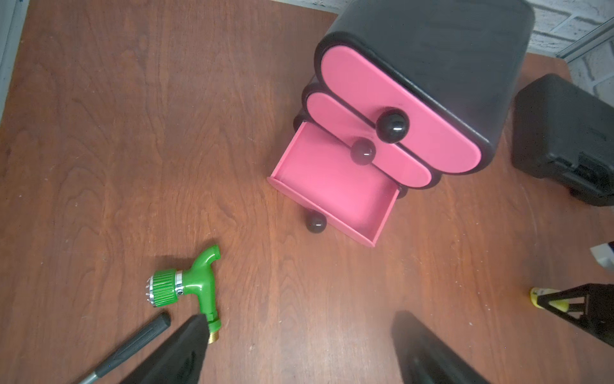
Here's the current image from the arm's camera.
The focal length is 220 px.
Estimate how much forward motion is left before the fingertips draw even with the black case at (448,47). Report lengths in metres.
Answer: Looks like 0.175 metres.
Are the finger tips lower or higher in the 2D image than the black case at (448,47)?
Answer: The finger tips are lower in the 2D image.
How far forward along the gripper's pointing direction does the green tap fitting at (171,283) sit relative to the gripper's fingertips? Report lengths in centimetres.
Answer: Roughly 11.6 centimetres.
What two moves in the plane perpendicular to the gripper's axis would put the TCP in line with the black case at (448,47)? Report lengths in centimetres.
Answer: You'd move 13.6 centimetres right and 11.4 centimetres up.
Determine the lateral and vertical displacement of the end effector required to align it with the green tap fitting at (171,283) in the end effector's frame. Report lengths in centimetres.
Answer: Go 15.1 centimetres left and 10.7 centimetres down.
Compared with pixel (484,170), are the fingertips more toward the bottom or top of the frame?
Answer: The fingertips are closer to the bottom edge than pixel (484,170).
